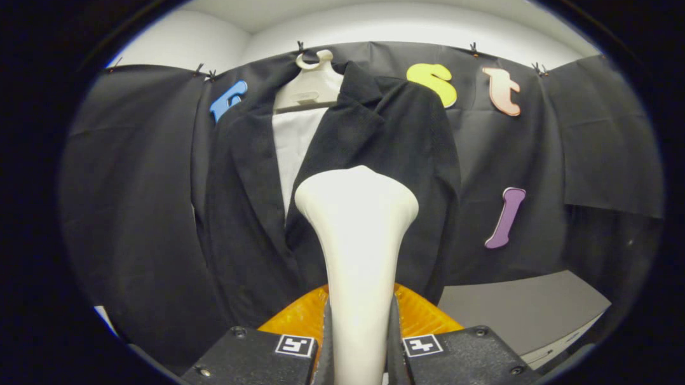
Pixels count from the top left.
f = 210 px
Camera-to-surface at (426,188) range?
Answer:
Approx. 23.8 cm
Depth to the black jacket at pixel (250,211), please.
Answer:
Approx. 26.2 cm
How much distance lies between the surface at (243,284) and the black jacket at pixel (250,211), point to point?
Answer:
Approx. 13.6 cm
When you look at this photo, can you tell me which of the two, the white steamer at pixel (358,249) or the surface at (338,70), is positioned farther away from the camera that took it?
Answer:
The surface at (338,70)
Would you say the surface at (472,124) or the surface at (243,284) is farther from the camera?
Answer:
The surface at (472,124)
How far back from the lens is the surface at (217,182)?
Answer:
Approx. 27.7 cm
How much distance separates the camera from the surface at (260,223)?
Answer:
Approx. 25.7 cm
Give me the depth of the surface at (411,271).
Answer:
Approx. 23.6 cm
